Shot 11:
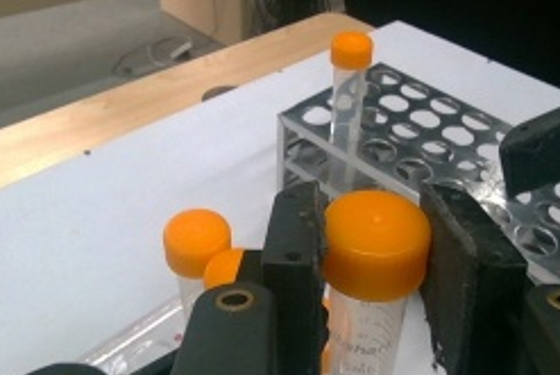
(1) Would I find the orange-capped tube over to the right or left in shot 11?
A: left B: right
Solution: B: right
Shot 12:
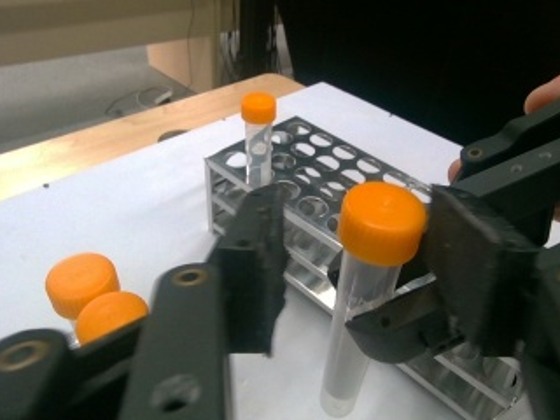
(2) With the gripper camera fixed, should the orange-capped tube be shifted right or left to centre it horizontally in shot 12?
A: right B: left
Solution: A: right
